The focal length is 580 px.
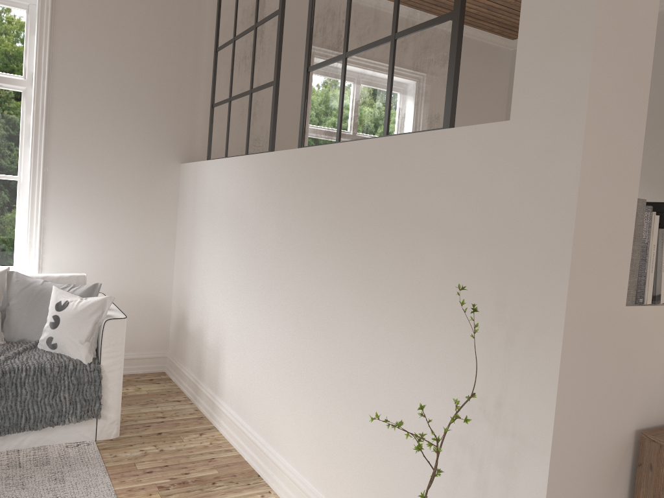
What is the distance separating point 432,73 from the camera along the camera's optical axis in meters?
1.97

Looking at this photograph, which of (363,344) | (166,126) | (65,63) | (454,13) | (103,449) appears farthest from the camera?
(166,126)

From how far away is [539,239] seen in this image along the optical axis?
55.3 inches

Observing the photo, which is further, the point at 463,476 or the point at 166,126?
the point at 166,126

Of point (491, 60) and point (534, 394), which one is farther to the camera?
point (491, 60)

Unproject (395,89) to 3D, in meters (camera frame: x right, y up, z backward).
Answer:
(0.24, 0.60, -2.15)

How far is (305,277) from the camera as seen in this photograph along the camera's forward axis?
8.03 feet

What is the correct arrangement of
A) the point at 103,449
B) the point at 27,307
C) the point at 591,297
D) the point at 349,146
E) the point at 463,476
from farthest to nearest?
the point at 27,307
the point at 103,449
the point at 349,146
the point at 463,476
the point at 591,297

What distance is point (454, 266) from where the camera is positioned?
1.66 meters

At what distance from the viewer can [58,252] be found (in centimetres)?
383

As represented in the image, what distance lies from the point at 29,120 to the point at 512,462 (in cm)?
370

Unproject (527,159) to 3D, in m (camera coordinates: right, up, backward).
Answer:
(0.49, 0.22, -1.45)

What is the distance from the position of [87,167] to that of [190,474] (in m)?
2.23

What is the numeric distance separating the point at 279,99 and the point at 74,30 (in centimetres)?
150

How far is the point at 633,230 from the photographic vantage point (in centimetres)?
144

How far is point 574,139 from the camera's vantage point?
1.33m

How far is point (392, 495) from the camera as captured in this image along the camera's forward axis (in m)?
1.87

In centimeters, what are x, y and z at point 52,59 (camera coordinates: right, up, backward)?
(-180, 122, -371)

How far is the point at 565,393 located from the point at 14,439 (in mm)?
2572

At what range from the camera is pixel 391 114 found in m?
2.17

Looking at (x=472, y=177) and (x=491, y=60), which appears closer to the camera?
(x=472, y=177)

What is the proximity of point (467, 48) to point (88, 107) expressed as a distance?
11.3 feet

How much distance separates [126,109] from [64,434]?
7.14 feet
